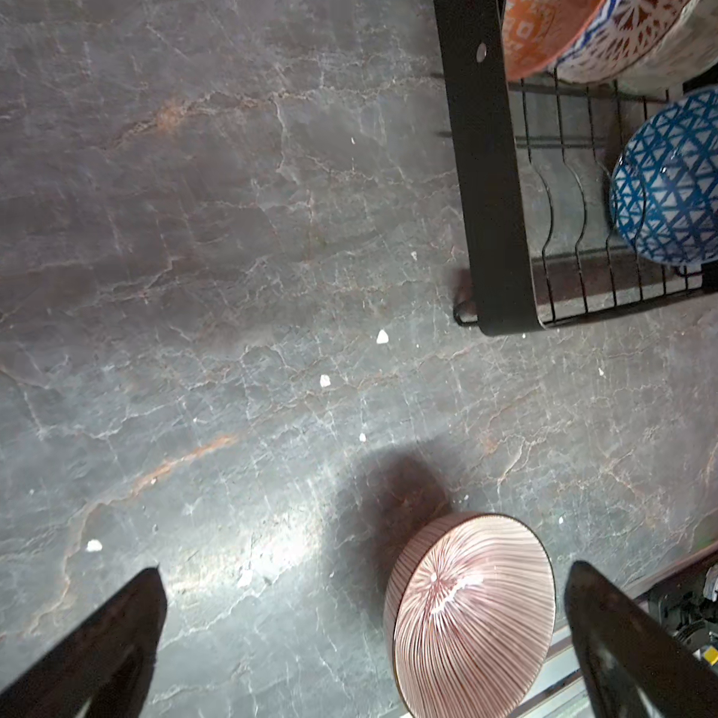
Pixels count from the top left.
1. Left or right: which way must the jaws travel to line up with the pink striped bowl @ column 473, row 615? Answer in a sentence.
The pink striped bowl @ column 473, row 615 is positioned to the gripper's right.
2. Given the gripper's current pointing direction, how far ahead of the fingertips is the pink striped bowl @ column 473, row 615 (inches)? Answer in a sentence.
Projected onto the approach axis, the distance from the fingertips to the pink striped bowl @ column 473, row 615 comes to 4.3 inches.
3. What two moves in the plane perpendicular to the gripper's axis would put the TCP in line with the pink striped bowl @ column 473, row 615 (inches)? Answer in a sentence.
To line the gripper up with the pink striped bowl @ column 473, row 615 in its own frame, it should move 3.0 inches to the right and 7.1 inches down.
